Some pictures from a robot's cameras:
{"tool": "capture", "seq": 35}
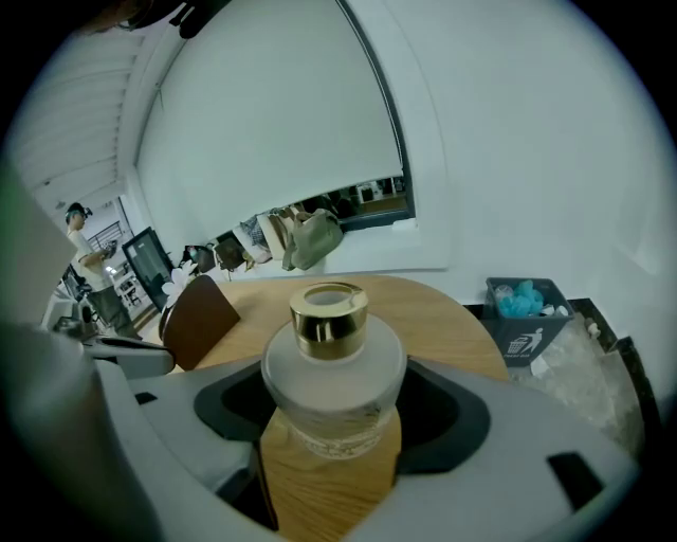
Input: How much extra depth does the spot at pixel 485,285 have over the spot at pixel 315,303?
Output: 41 cm
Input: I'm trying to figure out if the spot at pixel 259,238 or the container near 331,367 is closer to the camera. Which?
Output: The container near 331,367
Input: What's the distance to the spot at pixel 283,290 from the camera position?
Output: 37 cm
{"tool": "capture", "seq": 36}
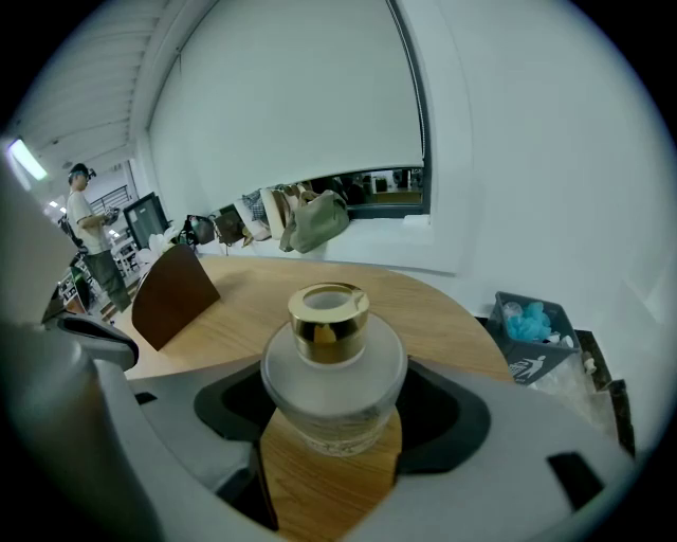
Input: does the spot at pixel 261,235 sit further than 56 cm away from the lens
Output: Yes
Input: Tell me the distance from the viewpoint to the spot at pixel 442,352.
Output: 13 cm
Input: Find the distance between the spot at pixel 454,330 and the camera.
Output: 14 cm
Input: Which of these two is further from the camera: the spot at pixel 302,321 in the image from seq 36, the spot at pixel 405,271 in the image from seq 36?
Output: The spot at pixel 405,271 in the image from seq 36
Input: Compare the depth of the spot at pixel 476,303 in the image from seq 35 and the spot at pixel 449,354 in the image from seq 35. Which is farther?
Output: The spot at pixel 476,303 in the image from seq 35
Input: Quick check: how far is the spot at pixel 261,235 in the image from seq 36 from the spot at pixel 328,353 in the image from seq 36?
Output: 87 cm
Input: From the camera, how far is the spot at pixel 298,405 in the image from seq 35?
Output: 6 cm
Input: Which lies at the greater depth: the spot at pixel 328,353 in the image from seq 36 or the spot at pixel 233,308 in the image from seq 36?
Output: The spot at pixel 233,308 in the image from seq 36
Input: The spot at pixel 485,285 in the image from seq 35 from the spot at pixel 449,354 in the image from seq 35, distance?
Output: 56 cm
